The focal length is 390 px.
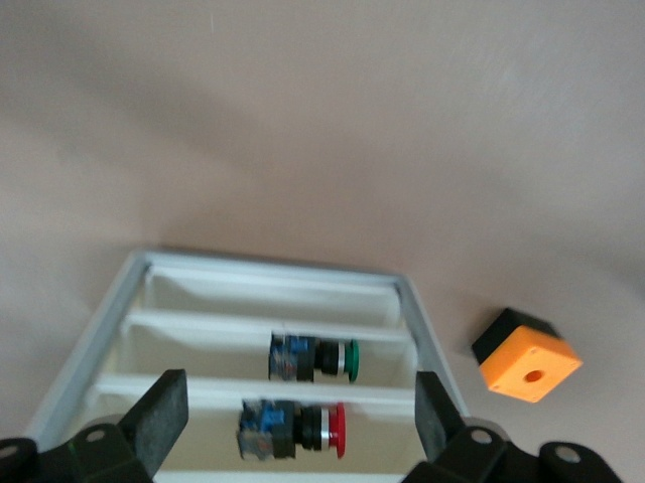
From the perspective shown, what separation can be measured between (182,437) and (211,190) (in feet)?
0.683

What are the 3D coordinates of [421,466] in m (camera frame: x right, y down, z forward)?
(0.022, 0.050, 0.087)

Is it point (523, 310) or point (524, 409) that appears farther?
point (524, 409)

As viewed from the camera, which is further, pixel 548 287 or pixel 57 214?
pixel 548 287

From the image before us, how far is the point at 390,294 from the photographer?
0.413m

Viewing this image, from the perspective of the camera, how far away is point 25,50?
11.64 inches

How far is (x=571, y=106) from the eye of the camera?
0.334 metres

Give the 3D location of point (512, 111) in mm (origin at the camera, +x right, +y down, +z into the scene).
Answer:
(161, -117, 335)

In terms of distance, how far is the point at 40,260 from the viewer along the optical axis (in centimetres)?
40.0

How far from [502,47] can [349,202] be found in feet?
0.589

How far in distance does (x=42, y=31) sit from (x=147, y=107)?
0.084m

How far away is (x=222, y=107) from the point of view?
1.061 ft

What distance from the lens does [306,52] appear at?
0.997ft

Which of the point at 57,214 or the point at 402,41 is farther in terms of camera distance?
the point at 57,214

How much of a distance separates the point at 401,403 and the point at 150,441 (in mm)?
221

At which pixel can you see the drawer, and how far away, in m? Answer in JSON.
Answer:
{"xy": [232, 298], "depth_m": 0.401}

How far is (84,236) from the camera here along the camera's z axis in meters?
0.386

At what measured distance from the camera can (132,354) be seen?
1.065 feet
